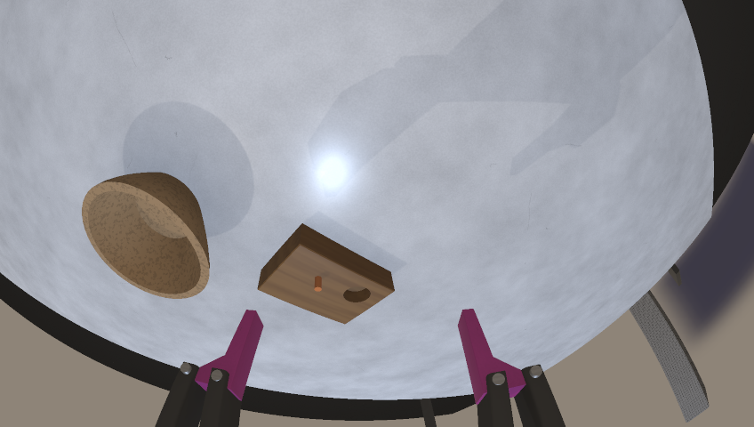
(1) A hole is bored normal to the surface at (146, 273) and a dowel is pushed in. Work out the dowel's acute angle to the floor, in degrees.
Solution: 21
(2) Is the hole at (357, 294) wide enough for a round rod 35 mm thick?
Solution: no
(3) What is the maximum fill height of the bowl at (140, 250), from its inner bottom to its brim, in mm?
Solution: 32
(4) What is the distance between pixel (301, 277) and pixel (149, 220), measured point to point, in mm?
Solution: 104
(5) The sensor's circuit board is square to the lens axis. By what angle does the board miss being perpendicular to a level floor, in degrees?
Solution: 51
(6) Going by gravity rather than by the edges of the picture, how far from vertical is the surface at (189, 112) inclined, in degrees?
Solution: 90
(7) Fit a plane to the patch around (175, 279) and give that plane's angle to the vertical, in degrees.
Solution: 22
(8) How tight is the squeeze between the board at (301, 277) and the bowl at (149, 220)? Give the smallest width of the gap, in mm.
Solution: 37
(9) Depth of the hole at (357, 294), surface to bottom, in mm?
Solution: 9
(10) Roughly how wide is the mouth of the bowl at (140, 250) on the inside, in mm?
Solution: 72
